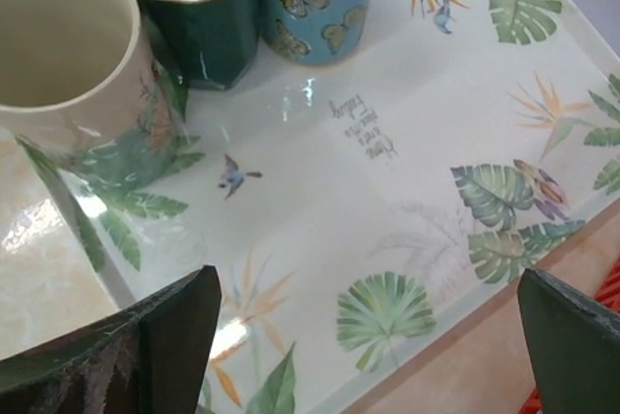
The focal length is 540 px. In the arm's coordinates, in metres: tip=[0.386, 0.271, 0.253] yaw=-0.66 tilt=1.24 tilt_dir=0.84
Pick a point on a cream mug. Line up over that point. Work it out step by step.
Cream mug: at (52, 61)
Going straight down, the gripper lands at: (303, 356)
Error right in the image ≈ -0.163 m
Error up in the image ≈ 0.158 m
Image right, in the arm's axes = (cos(yaw), sin(yaw)) = (cos(-0.66), sin(-0.66)) = (0.790, -0.613)
Image up, in the arm's axes = (-sin(yaw), cos(yaw)) = (0.613, 0.790)
Move = error right × image right + error up × image up = -0.163 × (0.790, -0.613) + 0.158 × (0.613, 0.790) = (-0.032, 0.225) m
Goal = tip + move = (0.386, 0.271) + (-0.032, 0.225) = (0.354, 0.496) m
Distance to move = √((-0.032)² + 0.225²) = 0.227 m
Lined up already (within 0.02 m)? 0.227 ≥ 0.02, so no
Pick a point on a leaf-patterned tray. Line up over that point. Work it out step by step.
Leaf-patterned tray: at (366, 195)
Going straight down, the gripper lands at: (303, 356)
Error right in the image ≈ 0.040 m
Error up in the image ≈ 0.117 m
Image right, in the arm's axes = (cos(yaw), sin(yaw)) = (cos(-0.66), sin(-0.66)) = (0.790, -0.613)
Image up, in the arm's axes = (-sin(yaw), cos(yaw)) = (0.613, 0.790)
Move = error right × image right + error up × image up = 0.040 × (0.790, -0.613) + 0.117 × (0.613, 0.790) = (0.103, 0.068) m
Goal = tip + move = (0.386, 0.271) + (0.103, 0.068) = (0.489, 0.339) m
Distance to move = √(0.103² + 0.068²) = 0.123 m
Lined up already (within 0.02 m)? 0.123 ≥ 0.02, so no
